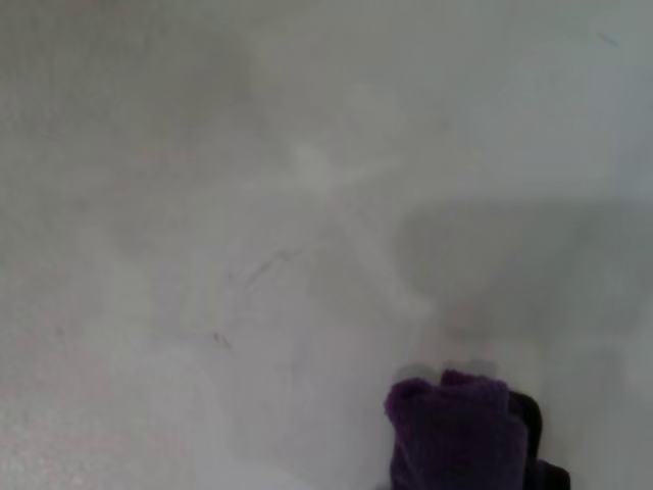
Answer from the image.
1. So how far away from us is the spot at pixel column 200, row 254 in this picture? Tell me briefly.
The camera is 22.1 cm from the spot at pixel column 200, row 254.
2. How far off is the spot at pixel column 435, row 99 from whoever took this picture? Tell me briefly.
24.6 cm, roughly.
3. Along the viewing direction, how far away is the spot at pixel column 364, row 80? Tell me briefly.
That's 24.1 cm.
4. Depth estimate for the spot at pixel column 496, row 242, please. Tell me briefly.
Roughly 24.2 cm from the viewpoint.
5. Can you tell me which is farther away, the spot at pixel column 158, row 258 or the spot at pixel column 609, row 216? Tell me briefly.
It would be the spot at pixel column 609, row 216.
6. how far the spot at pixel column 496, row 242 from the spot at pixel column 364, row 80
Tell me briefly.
My estimate is 8.2 cm.
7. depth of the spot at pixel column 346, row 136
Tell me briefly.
23.7 cm or so.
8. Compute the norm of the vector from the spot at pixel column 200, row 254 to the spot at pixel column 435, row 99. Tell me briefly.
Straight line: 11.0 cm.
